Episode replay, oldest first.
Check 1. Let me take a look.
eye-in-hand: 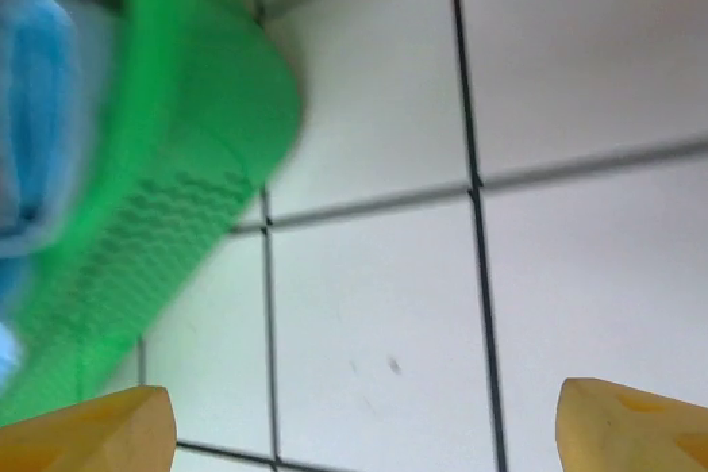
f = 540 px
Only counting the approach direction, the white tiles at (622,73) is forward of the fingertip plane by 8.8cm.
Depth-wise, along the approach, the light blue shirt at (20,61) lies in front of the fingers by 6.6cm.
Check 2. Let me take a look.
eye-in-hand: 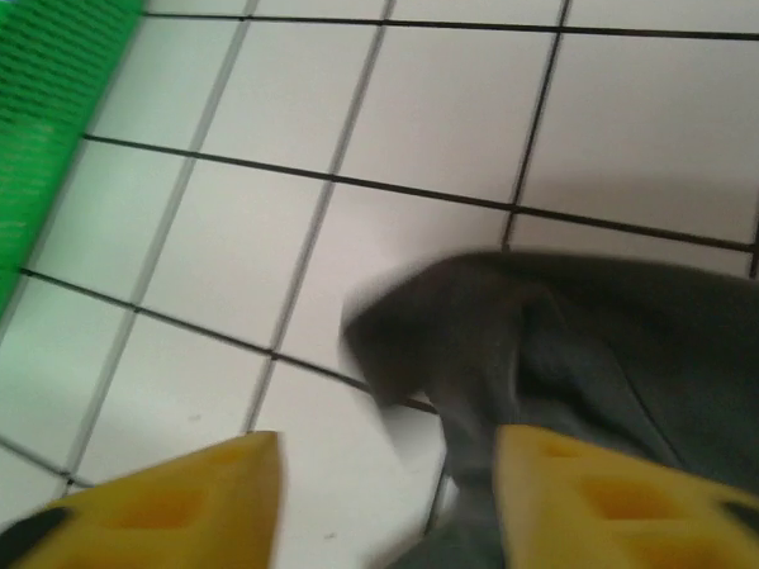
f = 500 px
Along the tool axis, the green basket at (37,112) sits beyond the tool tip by 24.2cm.
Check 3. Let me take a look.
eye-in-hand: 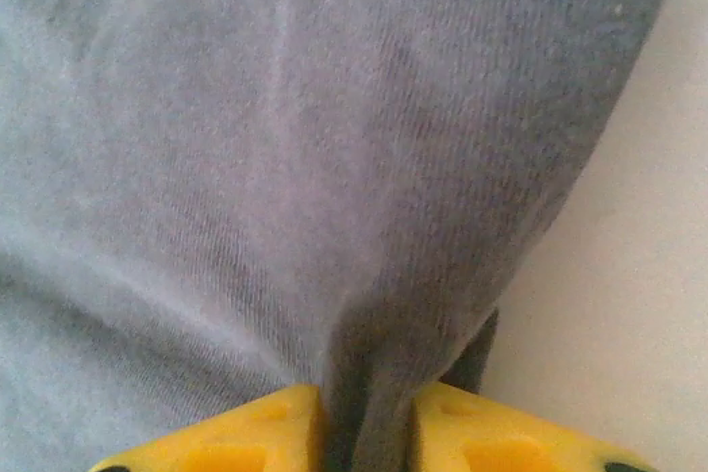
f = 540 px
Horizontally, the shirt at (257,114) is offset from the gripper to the left.
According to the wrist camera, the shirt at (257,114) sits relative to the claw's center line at 3.7cm up.
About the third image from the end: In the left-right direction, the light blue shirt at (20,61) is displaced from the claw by 8.4cm to the left.
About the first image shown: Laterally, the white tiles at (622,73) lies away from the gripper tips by 7.6cm to the right.
